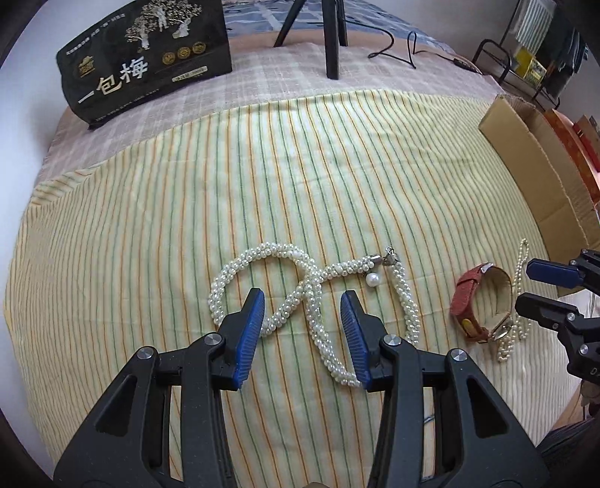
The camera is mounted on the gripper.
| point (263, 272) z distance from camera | 138 millimeters |
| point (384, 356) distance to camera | 70 millimeters |
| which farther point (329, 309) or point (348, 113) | point (348, 113) |
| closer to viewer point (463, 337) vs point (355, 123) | point (463, 337) |
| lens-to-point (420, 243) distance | 147 millimeters |
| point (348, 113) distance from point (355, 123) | 15 millimeters |
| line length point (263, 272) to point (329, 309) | 45 millimeters |
